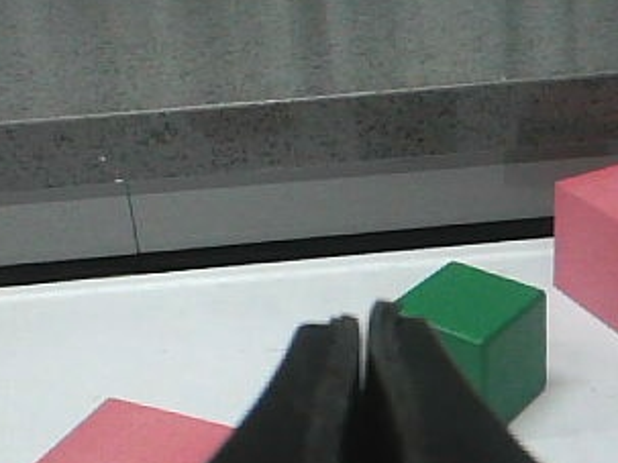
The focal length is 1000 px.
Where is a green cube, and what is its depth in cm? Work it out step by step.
Position in the image: (488, 317)
Opposite edges: (440, 267), (545, 381)
Span in the image = √((545 − 440)² + (381 − 267)²) = 155 px
True span ≈ 6.6 cm
Distance from the camera = focal length × true span / span in the image = 1000 × 6.6 / 155 = 42.6 cm
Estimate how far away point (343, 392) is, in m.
0.099
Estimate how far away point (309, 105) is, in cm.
52.7
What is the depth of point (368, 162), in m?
0.546
